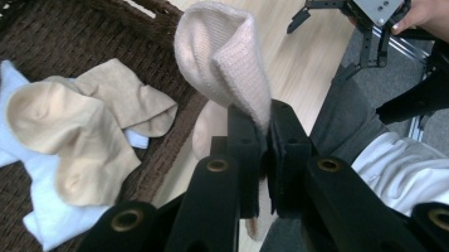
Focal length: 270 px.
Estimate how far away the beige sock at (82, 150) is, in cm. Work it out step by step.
Actual span ≈ 14.8 cm
Endpoints: (31, 83), (116, 195)
Apparent span = √((116 − 31)² + (195 − 83)²) = 141 px
Distance = focal length × actual span / apparent span = 270 × 14.8 / 141 = 28.3 cm
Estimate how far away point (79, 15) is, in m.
0.352
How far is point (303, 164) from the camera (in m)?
0.079
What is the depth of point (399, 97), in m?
0.595
